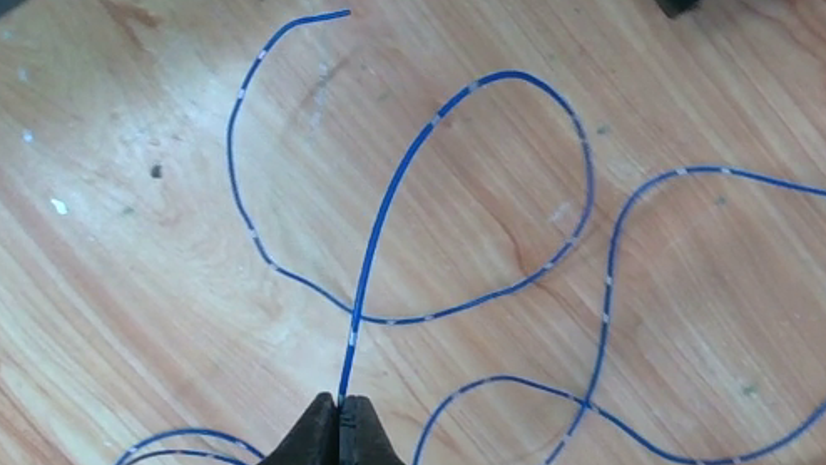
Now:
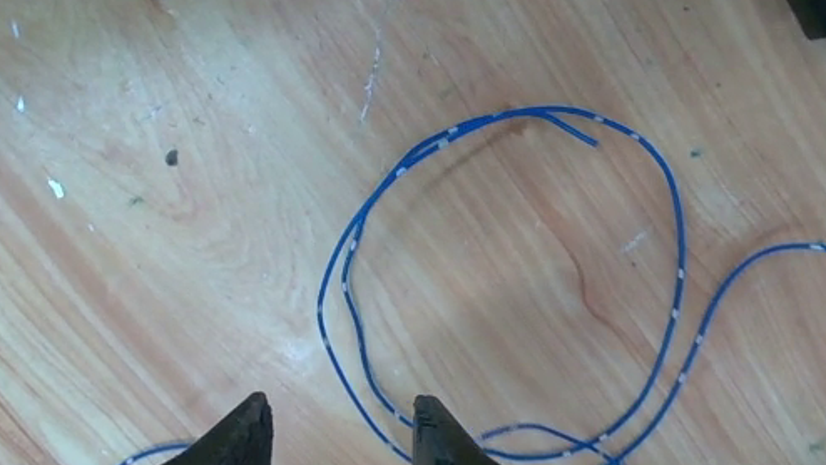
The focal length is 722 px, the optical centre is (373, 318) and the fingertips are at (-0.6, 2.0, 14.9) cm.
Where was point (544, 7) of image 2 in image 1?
[458, 19]
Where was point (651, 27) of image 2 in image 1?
[549, 28]
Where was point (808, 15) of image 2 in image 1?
out of view
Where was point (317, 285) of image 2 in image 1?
[287, 273]
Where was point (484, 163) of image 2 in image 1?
[421, 153]
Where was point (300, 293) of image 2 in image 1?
[272, 282]
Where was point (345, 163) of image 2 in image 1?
[303, 164]
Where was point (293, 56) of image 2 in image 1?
[252, 77]
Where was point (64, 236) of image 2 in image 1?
[67, 248]
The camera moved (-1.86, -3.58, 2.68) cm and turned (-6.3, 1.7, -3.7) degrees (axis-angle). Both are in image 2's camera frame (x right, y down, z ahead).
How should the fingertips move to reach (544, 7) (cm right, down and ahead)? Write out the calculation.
Match in image 1: (458, 19)
Lens distortion: small
Corrected for the turn = (458, 19) rotated by (6.3, -1.7, 3.7) degrees = (463, -72)
Parallax in x = 463 - 544 = -81 px
Pixels from centre = 463 - 373 = 90 px
Depth = (focal length × move right - pixels from centre × move ahead) / parallax = (722 × (-1.86) - 90 × 2.68) / (-81) = (-1342.92 - 241.2) / (-81) = -1584.12 / (-81) = 19.6 cm
Right of the camera = (x - centre x) × depth / focal length = (544 - 373) × 19.6 / 722 = 4.6 cm
Down from the camera = (y - centre y) × depth / focal length = (7 - 318) × 19.6 / 722 = -8.4 cm
From the fingertips = (right, down, depth) - fingertips = (4.6, -8.4, 19.6) - (-0.6, 2.0, 14.9) = (5.2, -10.4, 4.7) cm
Between the fingers? no
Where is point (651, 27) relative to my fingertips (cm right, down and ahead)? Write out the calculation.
Match in image 1: (549, 28)
Lens distortion: small
Corrected for the turn = (549, 28) rotated by (6.3, -1.7, 3.7) degrees = (557, -54)
Parallax in x = 557 - 651 = -94 px
Pixels from centre = 557 - 373 = 184 px
Depth = (focal length × move right - pixels from centre × move ahead) / parallax = (722 × (-1.86) - 184 × 2.68) / (-94) = (-1342.92 - 493.12) / (-94) = -1836.04 / (-94) = 19.5 cm
Right of the camera = (x - centre x) × depth / focal length = (651 - 373) × 19.5 / 722 = 7.5 cm
Down from the camera = (y - centre y) × depth / focal length = (27 - 318) × 19.5 / 722 = -7.9 cm
From the fingertips = (right, down, depth) - fingertips = (7.5, -7.9, 19.5) - (-0.6, 2.0, 14.9) = (8.1, -9.9, 4.6) cm
Between the fingers? no
